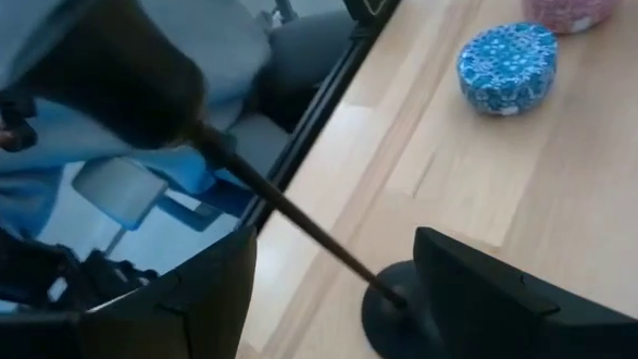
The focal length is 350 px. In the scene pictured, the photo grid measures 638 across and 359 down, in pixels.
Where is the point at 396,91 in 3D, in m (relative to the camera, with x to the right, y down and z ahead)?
(0.072, -0.082, 0.331)

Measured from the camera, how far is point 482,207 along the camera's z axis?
0.242 m

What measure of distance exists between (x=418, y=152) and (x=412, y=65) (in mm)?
101

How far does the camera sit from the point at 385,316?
0.228m

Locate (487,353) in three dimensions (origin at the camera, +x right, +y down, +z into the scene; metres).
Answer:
(0.034, 0.035, 0.072)

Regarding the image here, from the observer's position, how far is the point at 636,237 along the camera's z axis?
0.643 ft

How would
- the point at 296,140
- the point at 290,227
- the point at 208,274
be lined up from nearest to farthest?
1. the point at 208,274
2. the point at 290,227
3. the point at 296,140

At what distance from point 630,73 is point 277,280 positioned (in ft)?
0.951

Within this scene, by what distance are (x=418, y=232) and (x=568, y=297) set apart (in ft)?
0.144

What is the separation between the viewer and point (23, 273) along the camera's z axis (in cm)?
39.0

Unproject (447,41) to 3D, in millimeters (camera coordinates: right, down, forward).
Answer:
(119, -128, 332)

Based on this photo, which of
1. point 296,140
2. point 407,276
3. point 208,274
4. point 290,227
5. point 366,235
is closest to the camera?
point 208,274

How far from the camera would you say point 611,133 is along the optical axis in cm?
22.7

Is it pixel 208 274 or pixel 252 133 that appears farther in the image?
pixel 252 133

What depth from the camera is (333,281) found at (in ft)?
0.877

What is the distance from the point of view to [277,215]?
12.84 inches

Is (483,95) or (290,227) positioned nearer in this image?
(483,95)

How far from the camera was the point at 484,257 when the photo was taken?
0.083 meters

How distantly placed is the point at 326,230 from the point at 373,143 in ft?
0.288

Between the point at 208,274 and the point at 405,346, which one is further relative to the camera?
the point at 405,346

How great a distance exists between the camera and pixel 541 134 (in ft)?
0.812

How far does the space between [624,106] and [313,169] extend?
0.228 metres

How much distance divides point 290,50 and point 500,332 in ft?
2.546
